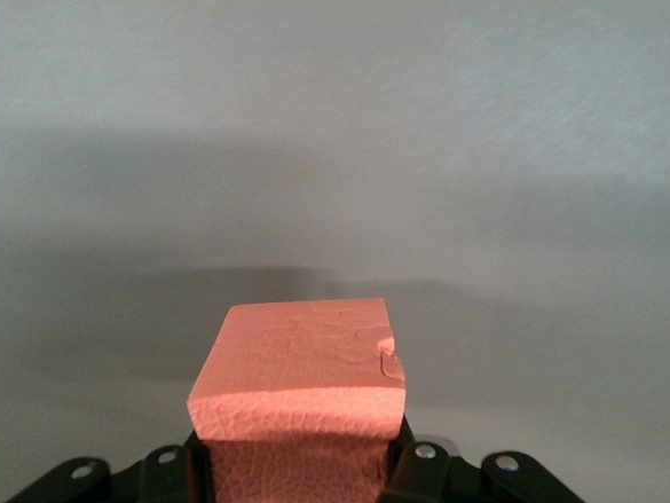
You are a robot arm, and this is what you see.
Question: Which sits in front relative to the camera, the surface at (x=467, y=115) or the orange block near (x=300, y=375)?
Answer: The nearer one is the orange block near (x=300, y=375).

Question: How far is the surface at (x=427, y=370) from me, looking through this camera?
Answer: That's 24.6cm.

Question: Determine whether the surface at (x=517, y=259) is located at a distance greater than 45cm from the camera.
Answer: No.

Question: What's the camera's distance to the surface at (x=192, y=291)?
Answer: Estimated at 24.1cm.

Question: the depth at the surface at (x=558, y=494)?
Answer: 9.5cm.

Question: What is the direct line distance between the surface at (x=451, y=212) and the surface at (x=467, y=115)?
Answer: Estimated: 4.8cm.

